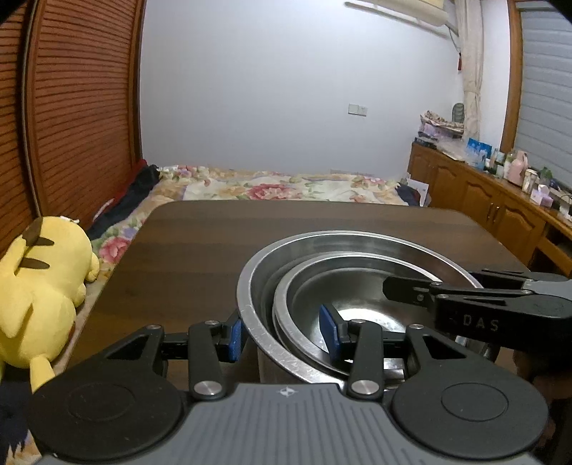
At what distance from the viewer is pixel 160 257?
0.310m

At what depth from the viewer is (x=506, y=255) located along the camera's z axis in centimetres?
39.6

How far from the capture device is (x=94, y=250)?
616 millimetres

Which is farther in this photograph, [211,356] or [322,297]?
[322,297]

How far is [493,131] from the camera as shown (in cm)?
149.8

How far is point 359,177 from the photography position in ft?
4.948

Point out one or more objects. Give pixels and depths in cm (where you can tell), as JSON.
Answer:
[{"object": "yellow plush toy", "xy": [43, 283]}, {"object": "nested steel bowls", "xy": [297, 272], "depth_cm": 19.2}]

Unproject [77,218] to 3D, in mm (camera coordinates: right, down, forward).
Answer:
(-728, -105, 691)

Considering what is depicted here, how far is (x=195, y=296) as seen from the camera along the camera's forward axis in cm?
25.9

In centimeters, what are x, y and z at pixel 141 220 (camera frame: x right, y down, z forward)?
(-51.7, -9.6, 81.9)

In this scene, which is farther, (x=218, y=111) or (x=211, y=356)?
(x=218, y=111)

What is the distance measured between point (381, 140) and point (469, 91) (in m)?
0.955

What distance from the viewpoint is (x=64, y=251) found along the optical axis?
0.446 meters

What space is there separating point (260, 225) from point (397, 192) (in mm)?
1224

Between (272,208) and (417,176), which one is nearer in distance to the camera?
(272,208)

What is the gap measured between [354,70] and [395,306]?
2.199m

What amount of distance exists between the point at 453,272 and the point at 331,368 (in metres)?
0.139

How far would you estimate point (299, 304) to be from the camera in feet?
0.621
